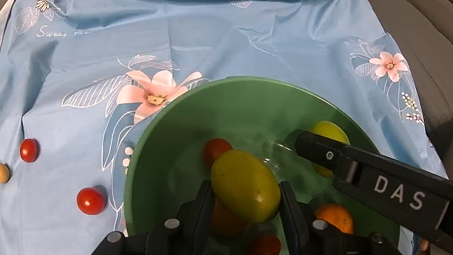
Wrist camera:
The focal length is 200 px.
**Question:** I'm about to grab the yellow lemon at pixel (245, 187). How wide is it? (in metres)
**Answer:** approximately 0.031 metres

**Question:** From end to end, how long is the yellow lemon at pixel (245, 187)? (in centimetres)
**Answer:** approximately 4.4 centimetres

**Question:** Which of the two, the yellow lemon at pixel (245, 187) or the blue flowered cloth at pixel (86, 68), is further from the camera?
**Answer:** the blue flowered cloth

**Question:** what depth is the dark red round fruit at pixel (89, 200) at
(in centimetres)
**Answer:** approximately 12.4 centimetres

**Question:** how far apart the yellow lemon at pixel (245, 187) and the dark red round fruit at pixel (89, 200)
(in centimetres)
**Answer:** approximately 14.0 centimetres

